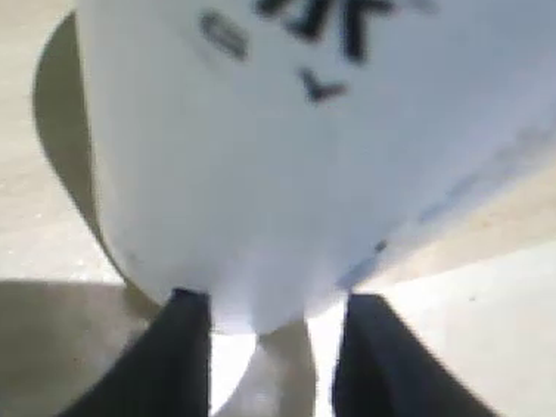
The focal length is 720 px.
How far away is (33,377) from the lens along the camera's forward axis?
147 millimetres

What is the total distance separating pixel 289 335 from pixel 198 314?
0.055 meters

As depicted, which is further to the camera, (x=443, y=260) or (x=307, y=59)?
(x=443, y=260)

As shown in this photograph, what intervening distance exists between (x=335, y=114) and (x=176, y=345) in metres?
0.045

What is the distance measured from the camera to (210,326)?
112 mm

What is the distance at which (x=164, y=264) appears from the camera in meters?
0.123

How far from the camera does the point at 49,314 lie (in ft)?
0.497

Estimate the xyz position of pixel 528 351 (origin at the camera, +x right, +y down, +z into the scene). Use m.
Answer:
(0.058, 0.033, 0.171)

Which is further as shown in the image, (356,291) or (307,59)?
(356,291)

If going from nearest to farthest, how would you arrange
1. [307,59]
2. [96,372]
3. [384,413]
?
[307,59]
[384,413]
[96,372]

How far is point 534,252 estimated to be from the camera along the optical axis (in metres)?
0.179

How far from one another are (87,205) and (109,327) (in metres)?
0.027

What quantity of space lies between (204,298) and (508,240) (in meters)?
0.092

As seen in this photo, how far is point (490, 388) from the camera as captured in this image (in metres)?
0.166

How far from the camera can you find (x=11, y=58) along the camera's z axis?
0.548ft

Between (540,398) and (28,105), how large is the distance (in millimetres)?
134

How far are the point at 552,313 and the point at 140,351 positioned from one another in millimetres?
114

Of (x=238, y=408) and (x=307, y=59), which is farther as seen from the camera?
(x=238, y=408)

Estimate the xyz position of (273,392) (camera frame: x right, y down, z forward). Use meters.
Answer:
(-0.001, 0.039, 0.156)

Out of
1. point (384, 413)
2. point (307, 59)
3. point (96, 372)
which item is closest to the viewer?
point (307, 59)

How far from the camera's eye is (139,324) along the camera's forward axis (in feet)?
0.507

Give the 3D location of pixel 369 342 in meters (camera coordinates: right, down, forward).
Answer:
(0.012, 0.018, 0.100)

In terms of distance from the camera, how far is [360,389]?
0.340ft
